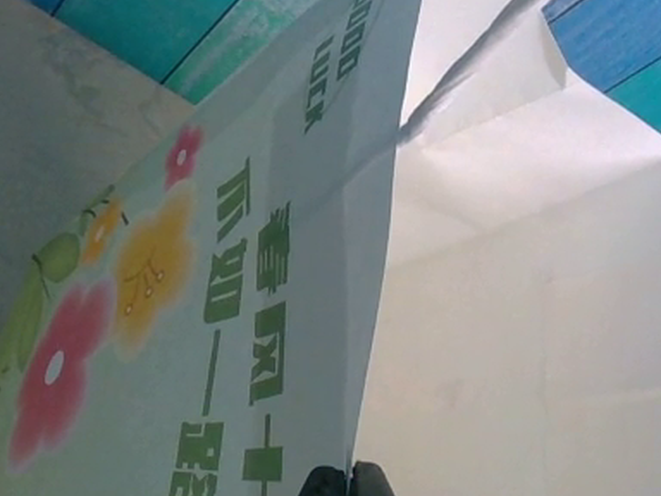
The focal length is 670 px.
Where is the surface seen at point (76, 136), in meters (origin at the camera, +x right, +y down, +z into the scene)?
(-0.171, -0.074, 0.456)

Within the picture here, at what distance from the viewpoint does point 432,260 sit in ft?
0.856

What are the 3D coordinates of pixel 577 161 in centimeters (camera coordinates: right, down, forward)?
(8.1, -2.8, 21.9)

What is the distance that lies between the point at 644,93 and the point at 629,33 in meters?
0.070

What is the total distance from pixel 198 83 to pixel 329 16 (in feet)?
1.400

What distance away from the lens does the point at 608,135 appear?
0.207 m

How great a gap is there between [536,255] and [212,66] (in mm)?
382

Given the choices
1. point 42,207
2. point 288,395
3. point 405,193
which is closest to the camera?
point 288,395

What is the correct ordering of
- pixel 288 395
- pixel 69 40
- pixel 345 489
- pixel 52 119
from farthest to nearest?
pixel 69 40
pixel 52 119
pixel 288 395
pixel 345 489

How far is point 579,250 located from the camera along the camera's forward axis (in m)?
0.238

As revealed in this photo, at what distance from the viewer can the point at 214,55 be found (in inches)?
21.42

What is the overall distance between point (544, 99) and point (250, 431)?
0.433ft

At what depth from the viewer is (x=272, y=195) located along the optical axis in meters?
0.146

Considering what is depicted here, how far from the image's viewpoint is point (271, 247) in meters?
0.139

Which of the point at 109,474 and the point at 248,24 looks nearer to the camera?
the point at 109,474

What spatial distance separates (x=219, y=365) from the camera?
0.452 ft

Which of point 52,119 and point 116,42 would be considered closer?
point 52,119

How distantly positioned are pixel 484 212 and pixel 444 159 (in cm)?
3.4

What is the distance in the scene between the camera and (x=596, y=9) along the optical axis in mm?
518

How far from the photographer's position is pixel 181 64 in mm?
549

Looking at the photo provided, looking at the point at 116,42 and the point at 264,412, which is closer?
the point at 264,412

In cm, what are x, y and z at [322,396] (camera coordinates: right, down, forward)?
(-0.1, 2.4, 10.6)

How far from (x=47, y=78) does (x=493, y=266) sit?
35.1 centimetres
